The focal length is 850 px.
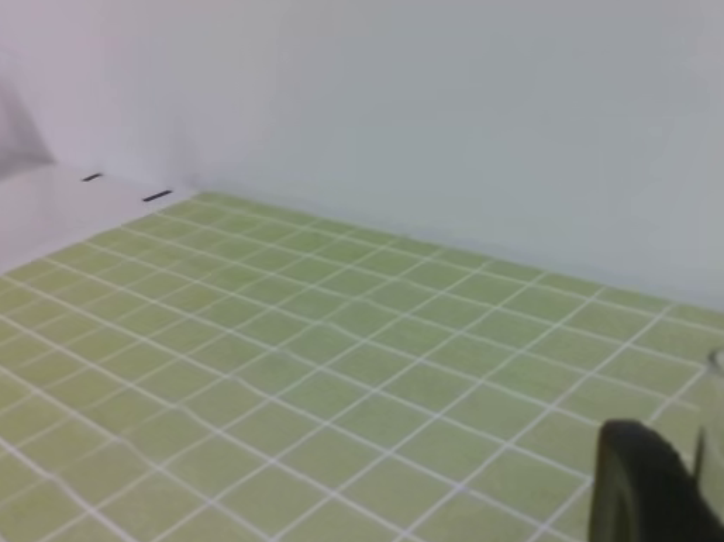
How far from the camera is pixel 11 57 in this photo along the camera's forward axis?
3.749 ft

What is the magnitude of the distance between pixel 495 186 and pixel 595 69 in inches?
4.86

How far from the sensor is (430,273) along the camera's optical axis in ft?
2.09

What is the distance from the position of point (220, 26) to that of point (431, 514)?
55.4cm

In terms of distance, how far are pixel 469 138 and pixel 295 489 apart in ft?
1.03

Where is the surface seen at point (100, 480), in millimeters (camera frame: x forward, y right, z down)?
(453, -138, 111)

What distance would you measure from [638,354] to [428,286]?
6.75 inches

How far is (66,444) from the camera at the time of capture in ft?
1.61

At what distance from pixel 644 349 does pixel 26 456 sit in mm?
359

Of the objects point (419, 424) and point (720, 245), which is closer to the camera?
point (419, 424)

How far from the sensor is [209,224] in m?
0.81

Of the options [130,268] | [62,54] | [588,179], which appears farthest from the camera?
[62,54]

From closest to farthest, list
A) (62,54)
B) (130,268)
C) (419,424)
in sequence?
(419,424)
(130,268)
(62,54)

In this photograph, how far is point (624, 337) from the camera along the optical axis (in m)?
0.52

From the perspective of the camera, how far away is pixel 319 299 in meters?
0.62

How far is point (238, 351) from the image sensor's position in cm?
56.7

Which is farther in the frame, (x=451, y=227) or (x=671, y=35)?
(x=451, y=227)

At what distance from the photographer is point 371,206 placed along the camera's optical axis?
29.12 inches

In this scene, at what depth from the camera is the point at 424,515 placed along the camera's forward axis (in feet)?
1.28

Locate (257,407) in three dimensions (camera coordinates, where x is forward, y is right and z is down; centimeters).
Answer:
(49.9, -6.1, 8.0)

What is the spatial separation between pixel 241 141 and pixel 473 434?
486mm

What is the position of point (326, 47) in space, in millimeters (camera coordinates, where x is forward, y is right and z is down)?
(707, -29, -182)
